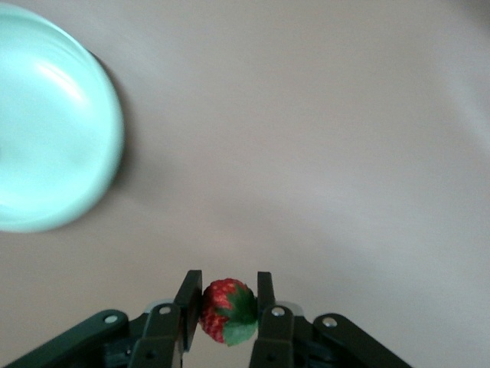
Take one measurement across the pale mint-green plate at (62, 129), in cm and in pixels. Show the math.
Actual size ≈ 17.9 cm
Edge pixels: (61, 30), (61, 225)
Size in pixels = 225 − 30 = 195 px
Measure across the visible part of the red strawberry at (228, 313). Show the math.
Actual size ≈ 3.1 cm
Edge pixels: (228, 278), (228, 345)
Size in pixels = 345 − 278 = 67 px
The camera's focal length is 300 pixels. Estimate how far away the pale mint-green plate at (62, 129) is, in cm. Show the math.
Depth = focal length × actual size ÷ size in pixels = 300 × 17.9 ÷ 195 = 27.5 cm
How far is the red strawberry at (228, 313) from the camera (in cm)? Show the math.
Depth = focal length × actual size ÷ size in pixels = 300 × 3.1 ÷ 67 = 13.9 cm
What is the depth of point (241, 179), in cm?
31.8
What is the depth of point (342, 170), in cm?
32.5
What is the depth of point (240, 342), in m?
0.143
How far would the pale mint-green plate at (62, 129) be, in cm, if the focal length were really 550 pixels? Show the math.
Depth = focal length × actual size ÷ size in pixels = 550 × 17.9 ÷ 195 = 50.5 cm
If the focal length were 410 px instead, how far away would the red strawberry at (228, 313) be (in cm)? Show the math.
Depth = focal length × actual size ÷ size in pixels = 410 × 3.1 ÷ 67 = 19.0 cm
